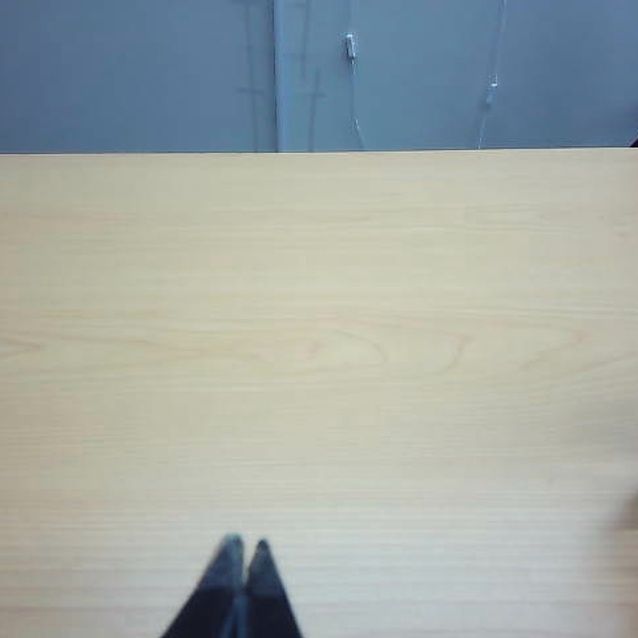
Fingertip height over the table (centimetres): 13.4
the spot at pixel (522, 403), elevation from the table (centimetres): 0.0
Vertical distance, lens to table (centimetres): 21.7
